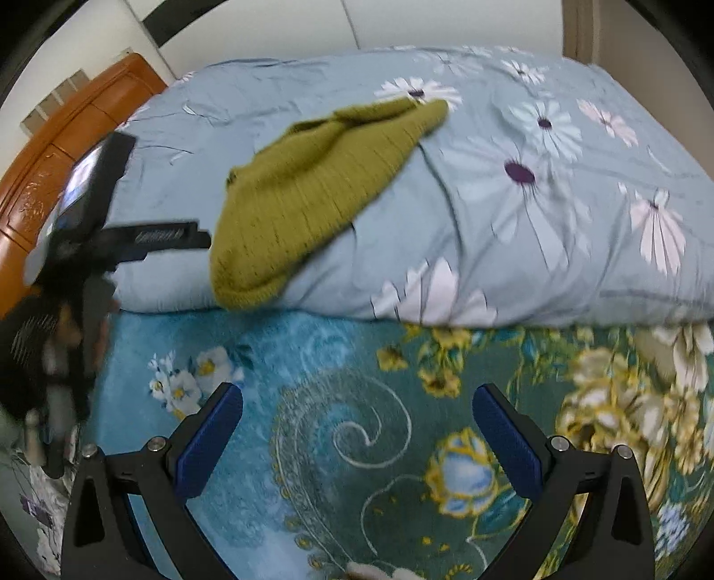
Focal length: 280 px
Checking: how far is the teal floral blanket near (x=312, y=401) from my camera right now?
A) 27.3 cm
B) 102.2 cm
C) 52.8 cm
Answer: A)
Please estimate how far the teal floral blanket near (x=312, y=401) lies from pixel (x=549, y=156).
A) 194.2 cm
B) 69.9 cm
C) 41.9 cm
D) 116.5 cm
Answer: C)
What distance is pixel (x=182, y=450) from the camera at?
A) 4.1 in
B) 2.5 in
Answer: B)
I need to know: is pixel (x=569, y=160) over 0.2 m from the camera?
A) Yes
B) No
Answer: A)
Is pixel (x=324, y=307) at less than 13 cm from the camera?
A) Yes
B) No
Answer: B)
